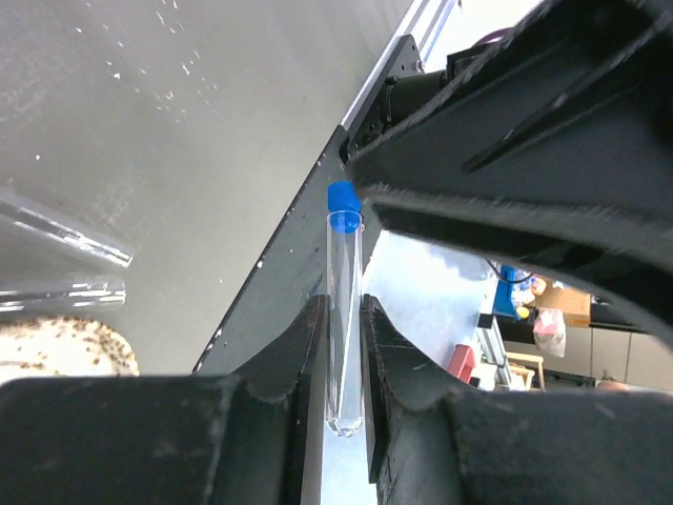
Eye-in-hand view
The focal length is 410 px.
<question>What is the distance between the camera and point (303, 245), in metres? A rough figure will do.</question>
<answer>The camera is 0.32m from point (303, 245).</answer>
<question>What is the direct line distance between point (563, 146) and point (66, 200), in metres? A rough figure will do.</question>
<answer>Somewhere around 0.19m.</answer>
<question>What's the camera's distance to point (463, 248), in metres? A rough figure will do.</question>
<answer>I'd say 0.14m.</answer>
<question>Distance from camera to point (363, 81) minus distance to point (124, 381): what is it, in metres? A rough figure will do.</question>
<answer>By about 0.35m.</answer>
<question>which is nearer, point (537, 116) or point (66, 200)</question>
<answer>Point (537, 116).</answer>
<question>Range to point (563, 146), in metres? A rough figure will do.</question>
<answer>Roughly 0.10m.</answer>
